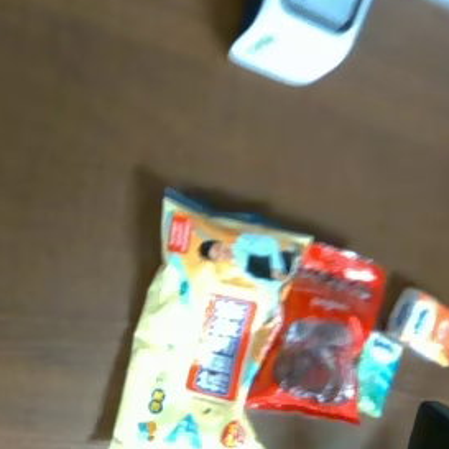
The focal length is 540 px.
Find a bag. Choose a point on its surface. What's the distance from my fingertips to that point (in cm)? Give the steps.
Where the fingertips would meet: pixel (145, 435), depth ≈ 9.5 cm
Bag: pixel (206, 328), depth ≈ 43.3 cm
Ahead = object depth − fingertip depth = 43.3 − 9.5 = 33.8 cm
Right of the fingertips ≈ 4.6 cm
Down from the fingertips ≈ 3.2 cm
Distance = √(ahead² + right² + down²) = √(33.8² + 4.6² + 3.2²) = 34.3 cm
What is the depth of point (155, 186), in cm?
45.1
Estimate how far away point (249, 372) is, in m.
0.425
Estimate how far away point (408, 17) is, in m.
0.545
